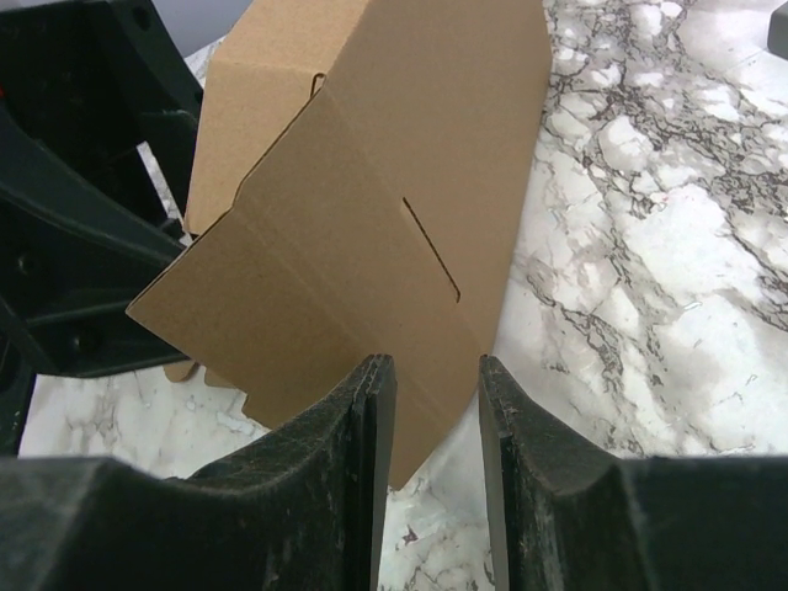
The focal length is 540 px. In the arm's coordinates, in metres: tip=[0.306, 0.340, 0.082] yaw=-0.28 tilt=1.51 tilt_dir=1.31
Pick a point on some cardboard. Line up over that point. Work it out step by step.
Cardboard: pixel (376, 99)
Going straight down, the gripper lands at: (496, 450)
Error right in the image ≈ 0.003 m
Error up in the image ≈ 0.046 m
Image right, in the arm's axes = (cos(yaw), sin(yaw)) = (cos(-0.28), sin(-0.28)) = (0.961, -0.276)
Image up, in the arm's axes = (-sin(yaw), cos(yaw)) = (0.276, 0.961)
Move = error right × image right + error up × image up = 0.003 × (0.961, -0.276) + 0.046 × (0.276, 0.961) = (0.016, 0.043) m
New position = tip + move = (0.306, 0.340) + (0.016, 0.043) = (0.322, 0.383) m
Length of the move = √(0.016² + 0.043²) = 0.046 m
Lined up before the move (within 0.02 m)? 0.046 ≥ 0.02, so no
